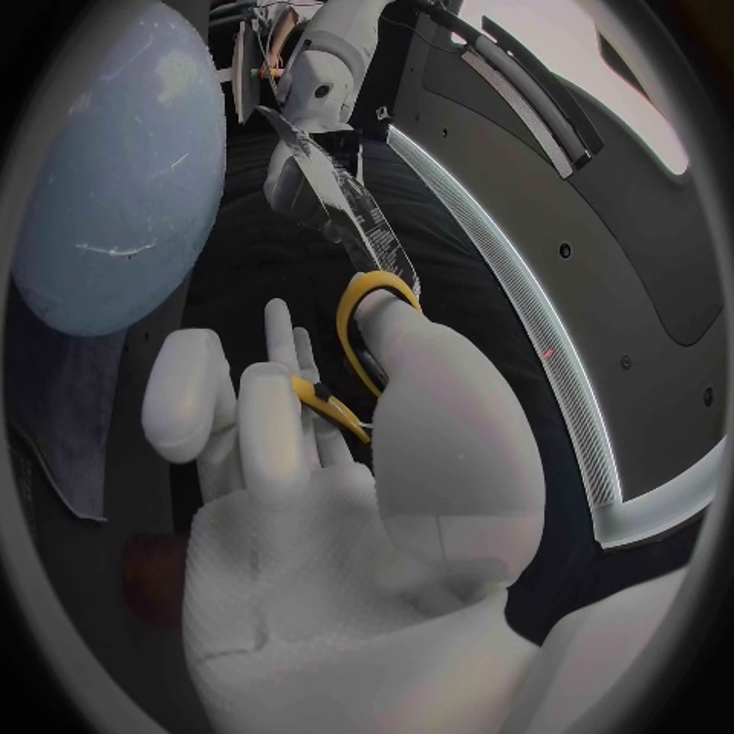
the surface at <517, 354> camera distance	1061 millimetres.
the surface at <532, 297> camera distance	1090 millimetres.
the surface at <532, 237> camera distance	989 millimetres.
